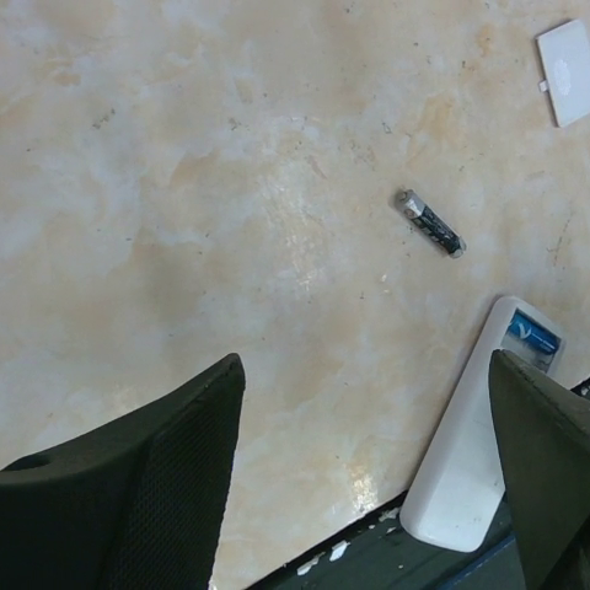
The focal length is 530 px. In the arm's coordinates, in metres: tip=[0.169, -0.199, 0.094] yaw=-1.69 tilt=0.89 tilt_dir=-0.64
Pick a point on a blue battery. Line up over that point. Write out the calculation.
Blue battery: at (529, 332)
Spot straight below the gripper: (264, 320)
Offset right in the picture ≈ 0.142 m
Offset up in the picture ≈ -0.017 m
Picture right, in the arm's axes = (cos(yaw), sin(yaw)) = (cos(-1.69), sin(-1.69)) = (-0.119, -0.993)
Picture up, in the arm's axes = (-sin(yaw), cos(yaw)) = (0.993, -0.119)
Move = offset right × picture right + offset up × picture up = 0.142 × (-0.119, -0.993) + (-0.017) × (0.993, -0.119) = (-0.034, -0.139) m
Goal = tip + move = (0.169, -0.199) + (-0.034, -0.139) = (0.135, -0.338) m
Distance to move = √((-0.034)² + (-0.139)²) = 0.143 m
Lined up before the move (within 0.02 m)? 0.143 ≥ 0.02, so no
